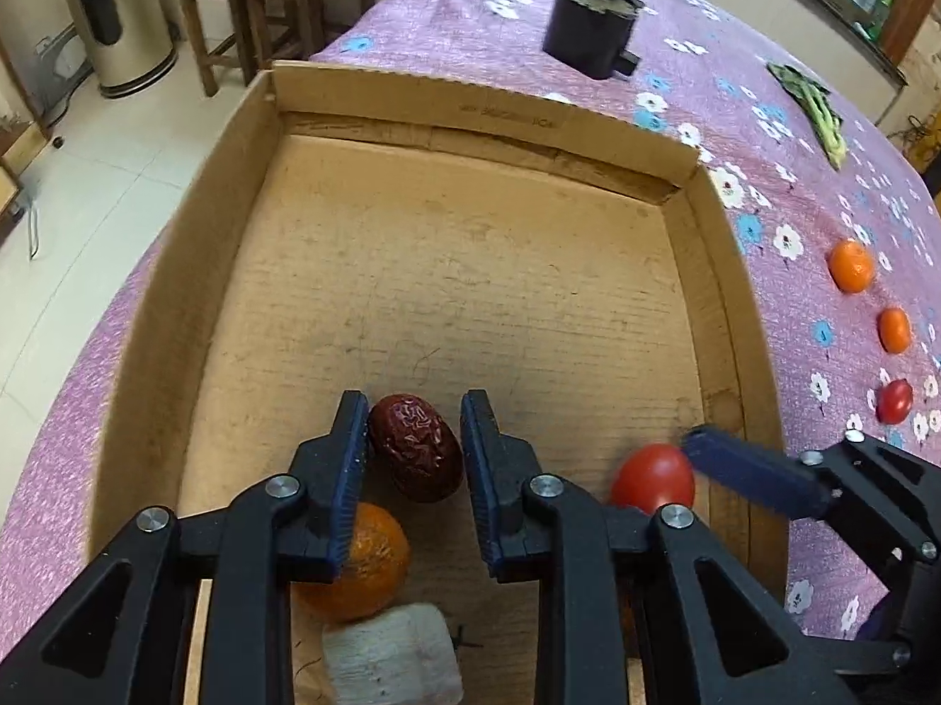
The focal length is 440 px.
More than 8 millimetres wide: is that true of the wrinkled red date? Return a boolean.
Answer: true
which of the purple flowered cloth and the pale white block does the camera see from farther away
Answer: the purple flowered cloth
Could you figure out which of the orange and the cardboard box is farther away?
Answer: the cardboard box
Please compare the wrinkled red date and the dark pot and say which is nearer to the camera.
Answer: the wrinkled red date
